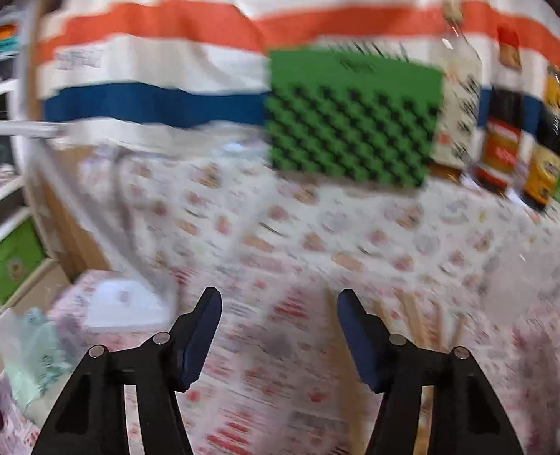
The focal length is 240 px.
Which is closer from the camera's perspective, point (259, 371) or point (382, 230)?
point (259, 371)

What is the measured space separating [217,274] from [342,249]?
0.588 feet

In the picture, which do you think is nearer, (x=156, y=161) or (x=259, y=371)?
(x=259, y=371)

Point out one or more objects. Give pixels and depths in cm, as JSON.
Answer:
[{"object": "chopsticks", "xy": [417, 321], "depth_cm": 23.7}, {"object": "patterned tablecloth", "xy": [263, 417], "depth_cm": 15.2}, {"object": "green checkered box", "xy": [352, 117], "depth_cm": 19.8}]

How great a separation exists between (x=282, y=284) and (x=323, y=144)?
7.02 inches

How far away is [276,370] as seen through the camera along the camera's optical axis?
0.195 m

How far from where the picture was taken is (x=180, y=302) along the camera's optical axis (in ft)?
0.910

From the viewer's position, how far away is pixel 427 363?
61 mm

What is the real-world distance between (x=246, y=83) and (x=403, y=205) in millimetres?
250

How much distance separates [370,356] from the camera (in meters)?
0.070

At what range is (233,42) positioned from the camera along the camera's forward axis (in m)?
0.225

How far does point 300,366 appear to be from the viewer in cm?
19.9

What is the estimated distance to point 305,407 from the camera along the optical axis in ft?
0.528

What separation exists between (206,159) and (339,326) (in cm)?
26.5

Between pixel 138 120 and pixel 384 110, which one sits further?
pixel 138 120

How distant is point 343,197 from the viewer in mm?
266

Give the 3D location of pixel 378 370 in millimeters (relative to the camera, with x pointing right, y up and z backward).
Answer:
(33, -48, -64)

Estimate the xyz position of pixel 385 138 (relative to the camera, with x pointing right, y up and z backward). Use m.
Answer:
(0.101, 0.086, -0.200)
